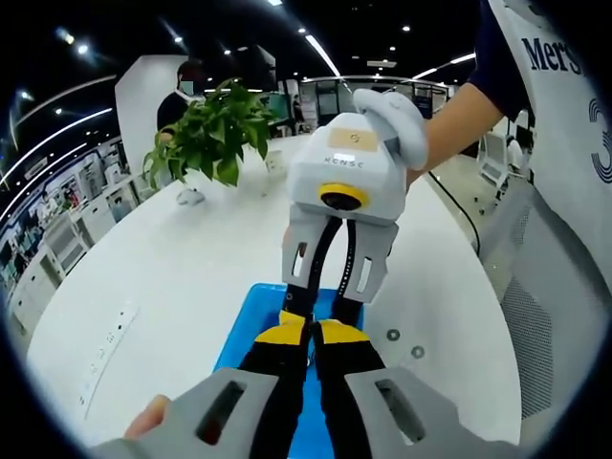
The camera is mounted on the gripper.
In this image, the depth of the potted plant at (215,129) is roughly 373 millimeters.
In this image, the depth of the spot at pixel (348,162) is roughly 94 millimeters.
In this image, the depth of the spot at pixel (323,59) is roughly 4006 millimeters.
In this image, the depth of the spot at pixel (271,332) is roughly 94 millimeters.
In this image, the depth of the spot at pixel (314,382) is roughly 164 millimeters.
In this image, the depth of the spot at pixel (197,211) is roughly 535 millimeters.
